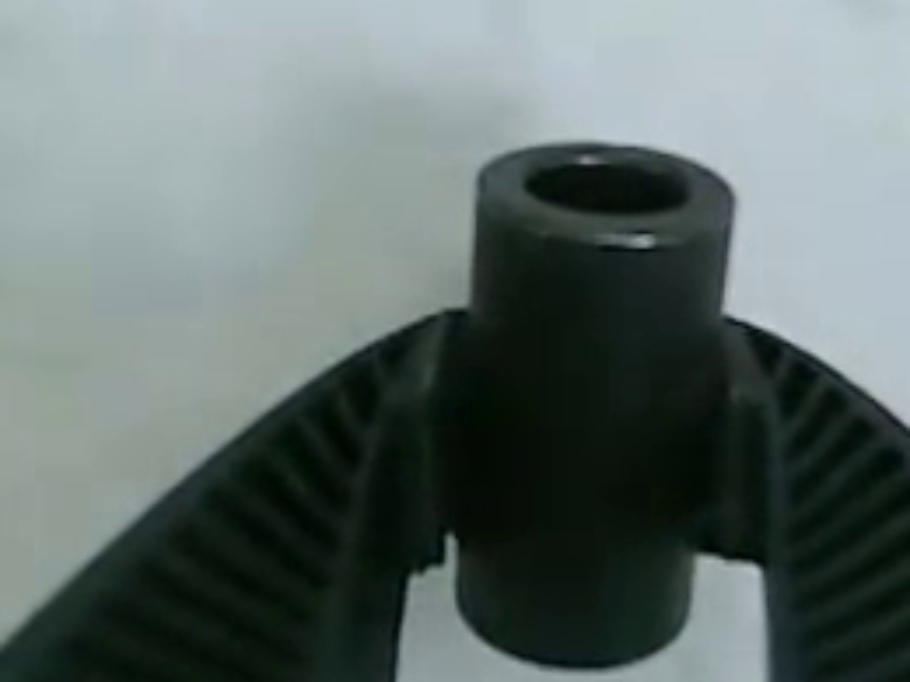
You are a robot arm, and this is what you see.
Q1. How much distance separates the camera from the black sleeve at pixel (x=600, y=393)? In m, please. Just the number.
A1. 0.114

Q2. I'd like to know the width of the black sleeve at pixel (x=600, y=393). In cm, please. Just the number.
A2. 2.2

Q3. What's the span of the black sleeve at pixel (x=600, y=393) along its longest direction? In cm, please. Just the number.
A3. 4.1

